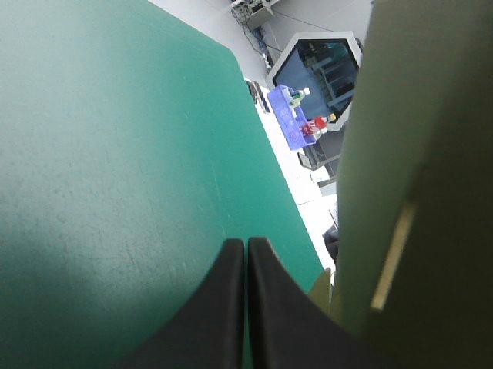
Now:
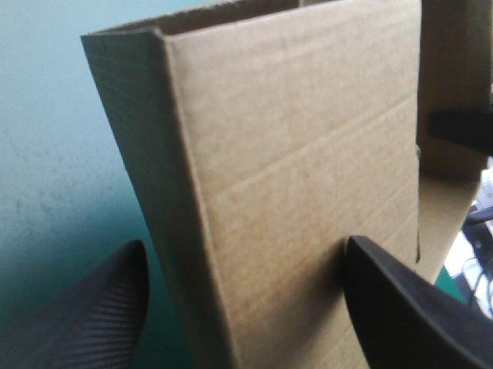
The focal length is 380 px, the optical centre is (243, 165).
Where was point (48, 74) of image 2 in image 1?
out of view
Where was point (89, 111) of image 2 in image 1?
[33, 103]
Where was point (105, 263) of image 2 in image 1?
on the gripper
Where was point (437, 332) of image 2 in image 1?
on the gripper
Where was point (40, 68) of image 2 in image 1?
out of view
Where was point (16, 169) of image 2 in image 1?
out of view
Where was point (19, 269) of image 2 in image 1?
out of view
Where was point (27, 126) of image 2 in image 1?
out of view
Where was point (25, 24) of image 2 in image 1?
out of view
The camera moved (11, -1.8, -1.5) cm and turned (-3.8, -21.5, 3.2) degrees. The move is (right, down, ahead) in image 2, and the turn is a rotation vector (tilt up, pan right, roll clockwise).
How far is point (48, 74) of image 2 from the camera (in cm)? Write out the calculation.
Same point in image 1: out of view, so can't triangulate
Depth by eye ≈ 40.0 cm
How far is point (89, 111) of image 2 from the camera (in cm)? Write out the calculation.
Same point in image 1: (33, 103)
Lens distortion: small
Without the rotation = (33, 103) rotated by (3.8, 21.5, -3.2) degrees = (189, 92)
Shift in x = 189 − 89 = 100 px
Pixels from centre = 189 − 243 = -54 px
Depth = (focal length × move right − pixels from centre × move ahead) / shift = (380 × 11 − (-54) × (-1.5)) / 100 = (4180 − 81) / 100 = 4099 / 100 = 41.0 cm
